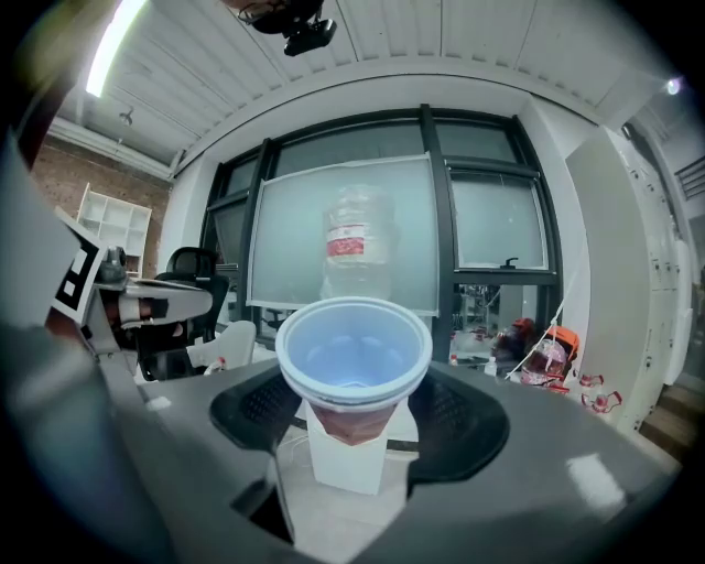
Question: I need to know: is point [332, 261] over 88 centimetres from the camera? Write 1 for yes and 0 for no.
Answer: 0

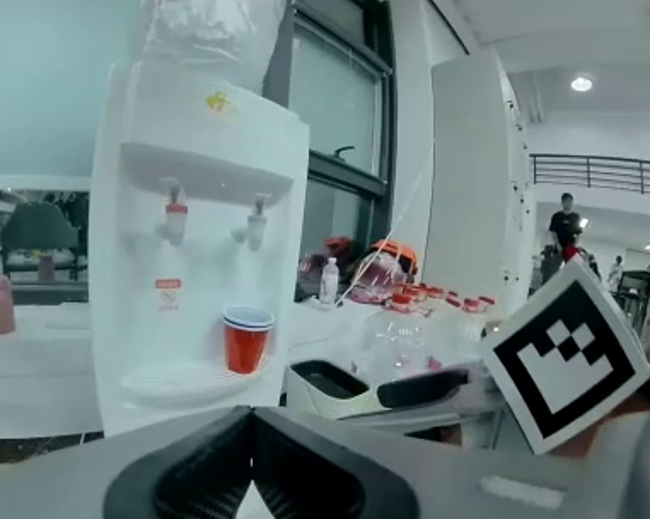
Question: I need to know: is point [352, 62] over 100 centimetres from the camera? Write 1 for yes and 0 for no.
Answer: 1

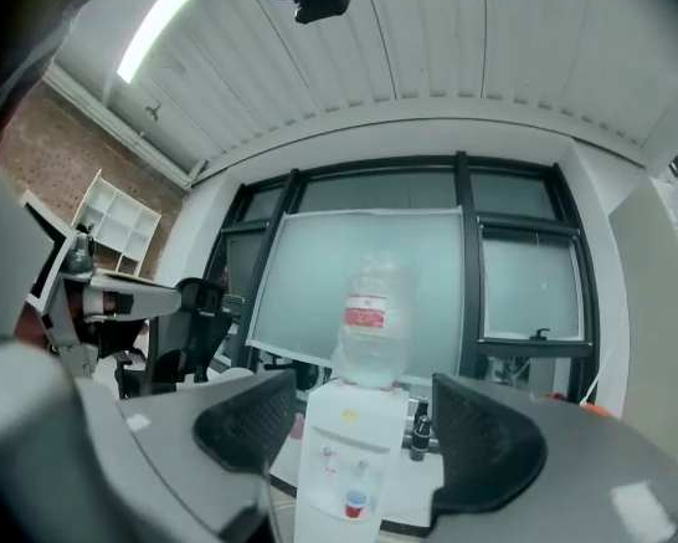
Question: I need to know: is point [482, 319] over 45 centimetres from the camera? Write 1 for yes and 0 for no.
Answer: 1

